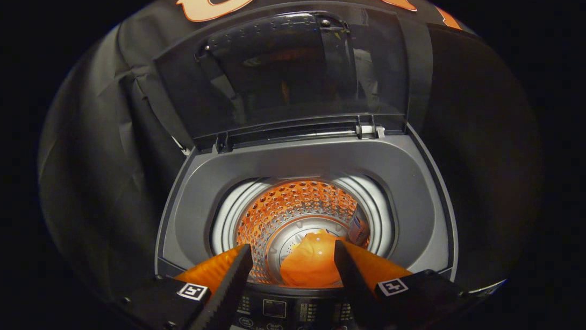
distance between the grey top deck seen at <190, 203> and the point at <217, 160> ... 4 inches
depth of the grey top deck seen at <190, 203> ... 9 inches
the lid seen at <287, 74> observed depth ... 8 inches
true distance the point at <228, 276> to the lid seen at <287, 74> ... 10 inches
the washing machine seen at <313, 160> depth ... 10 inches
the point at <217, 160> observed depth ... 11 inches
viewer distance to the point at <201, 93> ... 9 inches
